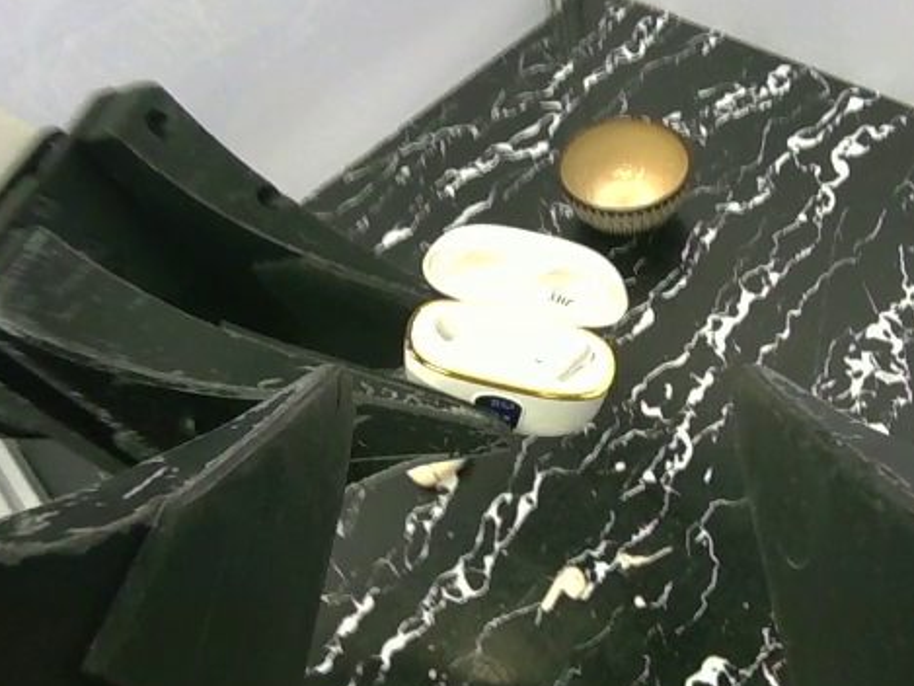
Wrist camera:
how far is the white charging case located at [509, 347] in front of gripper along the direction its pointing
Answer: 0.028 m.
